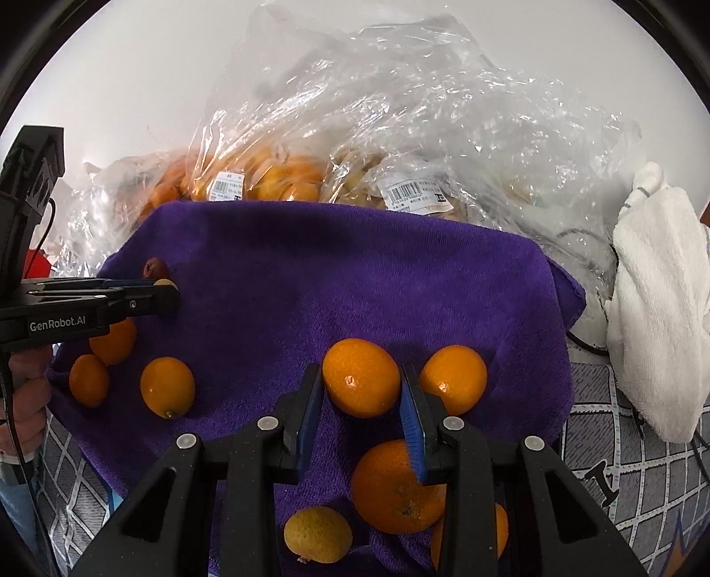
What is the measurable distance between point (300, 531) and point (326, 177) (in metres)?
0.250

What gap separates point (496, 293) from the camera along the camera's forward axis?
5.97 inches

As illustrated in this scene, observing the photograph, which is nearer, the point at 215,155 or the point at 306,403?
the point at 306,403

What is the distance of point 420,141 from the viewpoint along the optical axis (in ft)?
0.634

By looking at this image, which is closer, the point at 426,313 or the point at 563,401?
the point at 563,401

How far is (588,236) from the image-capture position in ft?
0.599

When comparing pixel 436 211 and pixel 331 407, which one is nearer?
pixel 331 407

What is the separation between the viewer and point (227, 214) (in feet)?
0.632

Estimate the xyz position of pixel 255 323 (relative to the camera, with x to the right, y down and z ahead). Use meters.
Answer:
(-0.065, 0.014, 0.161)

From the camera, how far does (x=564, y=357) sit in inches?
4.02

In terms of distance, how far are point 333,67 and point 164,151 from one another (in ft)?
0.945

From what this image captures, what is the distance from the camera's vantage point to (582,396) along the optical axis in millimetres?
116

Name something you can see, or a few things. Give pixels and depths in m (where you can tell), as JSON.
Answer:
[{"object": "small yellow fruit", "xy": [317, 534], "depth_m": 0.075}, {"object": "orange", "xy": [360, 378], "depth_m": 0.104}, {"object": "grey checked cover", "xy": [621, 465]}, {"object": "white cloth", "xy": [656, 284]}]

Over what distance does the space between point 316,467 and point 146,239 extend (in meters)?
0.243

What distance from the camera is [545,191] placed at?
192 mm

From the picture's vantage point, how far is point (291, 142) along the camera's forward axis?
0.234m

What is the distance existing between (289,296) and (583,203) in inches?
10.61

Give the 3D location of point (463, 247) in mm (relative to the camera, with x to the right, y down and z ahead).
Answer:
(63, -33, 157)
